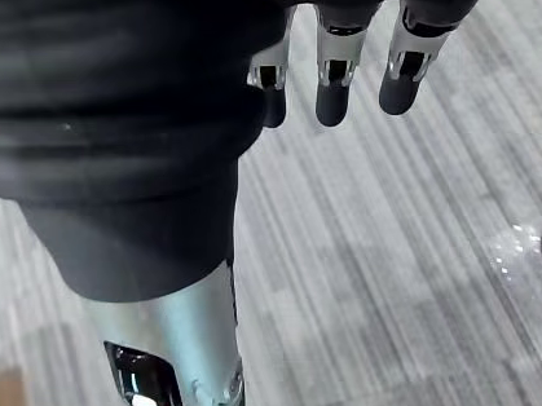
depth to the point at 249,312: 0.73m
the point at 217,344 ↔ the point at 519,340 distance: 0.59m
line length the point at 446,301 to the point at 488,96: 0.31m
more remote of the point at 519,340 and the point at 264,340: the point at 264,340
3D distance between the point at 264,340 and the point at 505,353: 0.38m
